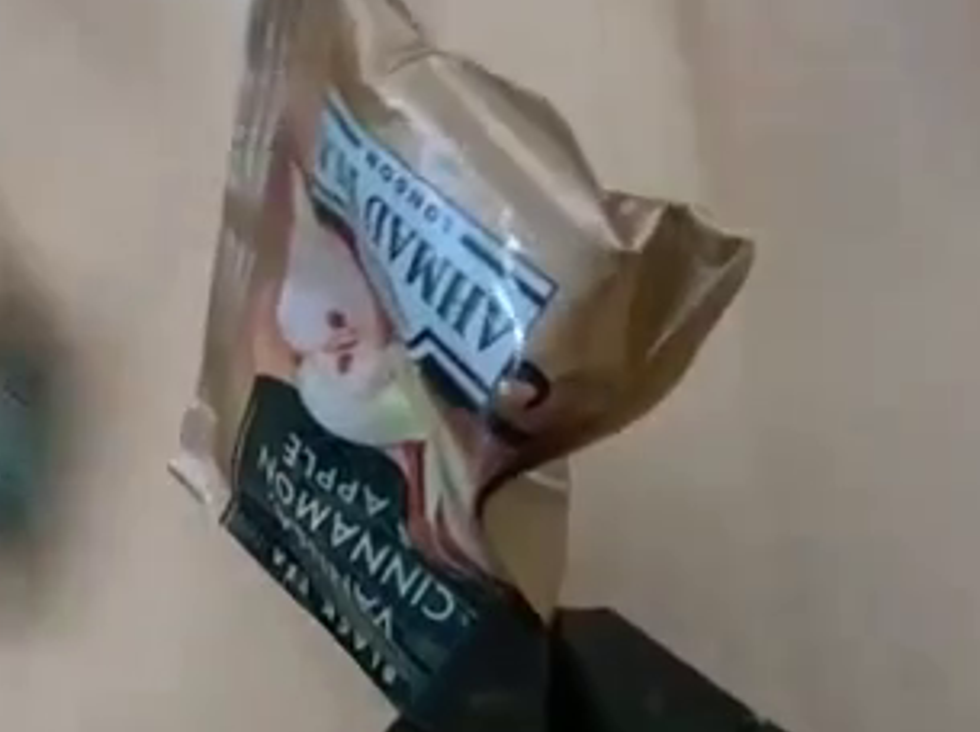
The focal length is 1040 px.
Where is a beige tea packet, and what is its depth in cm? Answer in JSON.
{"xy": [470, 303], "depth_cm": 10.6}
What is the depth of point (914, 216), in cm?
13.4
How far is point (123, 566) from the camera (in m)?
0.166
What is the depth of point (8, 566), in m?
0.172
